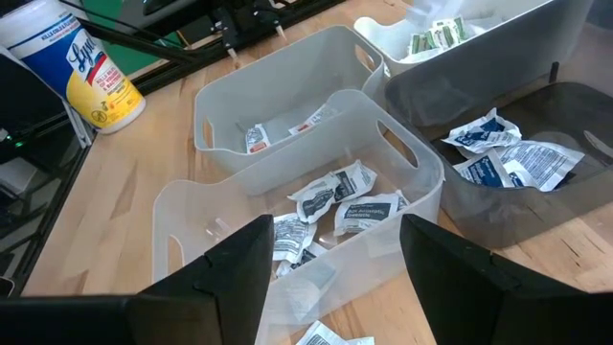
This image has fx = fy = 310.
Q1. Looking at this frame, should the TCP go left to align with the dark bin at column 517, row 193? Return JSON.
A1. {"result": false}

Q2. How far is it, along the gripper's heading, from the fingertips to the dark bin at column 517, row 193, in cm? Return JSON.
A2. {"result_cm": 4.9}

